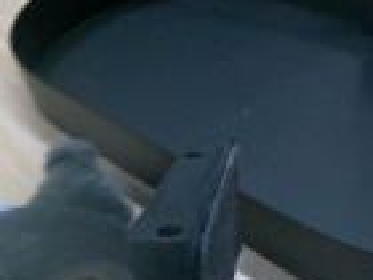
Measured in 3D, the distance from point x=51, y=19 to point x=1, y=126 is 2.9 inches.
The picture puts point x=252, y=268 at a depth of 7.5 inches.
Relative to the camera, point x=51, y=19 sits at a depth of 12.8 inches.
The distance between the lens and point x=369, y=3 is 10.7 inches.
